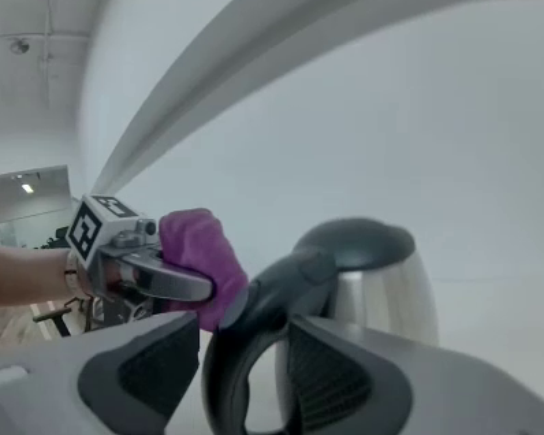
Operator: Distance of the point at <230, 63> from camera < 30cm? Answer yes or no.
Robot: no
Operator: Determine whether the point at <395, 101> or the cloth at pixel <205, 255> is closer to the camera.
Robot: the cloth at pixel <205, 255>
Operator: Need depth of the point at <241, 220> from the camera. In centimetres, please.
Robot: 70.1cm
